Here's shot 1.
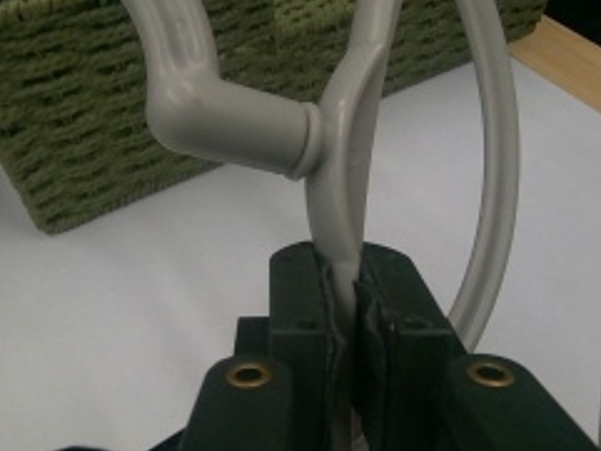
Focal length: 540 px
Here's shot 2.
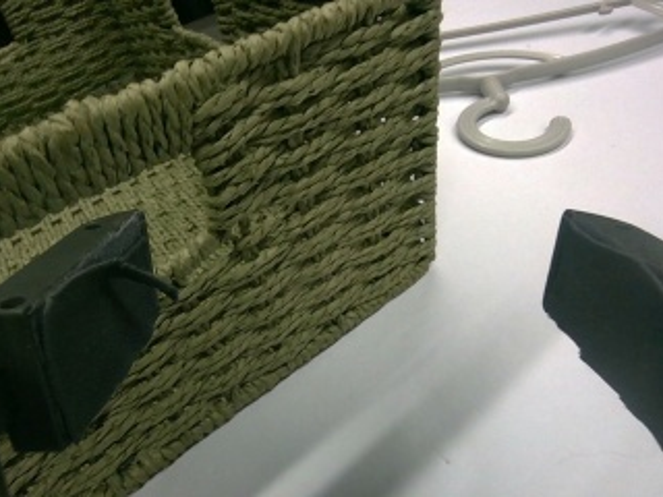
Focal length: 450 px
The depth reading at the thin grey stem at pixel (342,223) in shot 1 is 9.1 centimetres.
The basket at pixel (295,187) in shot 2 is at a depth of 13.6 centimetres.
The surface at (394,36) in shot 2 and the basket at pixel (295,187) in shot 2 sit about 5.2 centimetres from each other.
